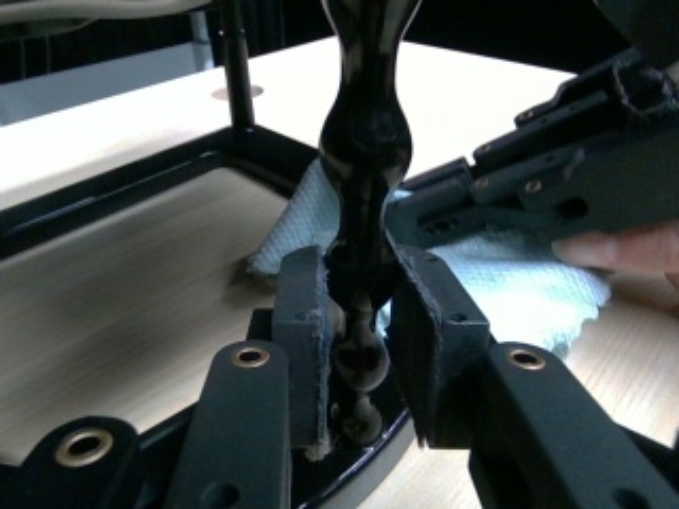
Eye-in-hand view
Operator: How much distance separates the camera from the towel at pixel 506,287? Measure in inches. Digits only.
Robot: 7.2
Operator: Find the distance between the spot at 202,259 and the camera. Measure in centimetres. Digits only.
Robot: 23.1
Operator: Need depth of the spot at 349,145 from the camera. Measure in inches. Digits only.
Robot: 3.1
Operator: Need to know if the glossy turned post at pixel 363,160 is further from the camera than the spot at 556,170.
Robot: no
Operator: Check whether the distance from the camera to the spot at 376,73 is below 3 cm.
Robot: no
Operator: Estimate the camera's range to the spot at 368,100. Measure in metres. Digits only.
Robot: 0.074
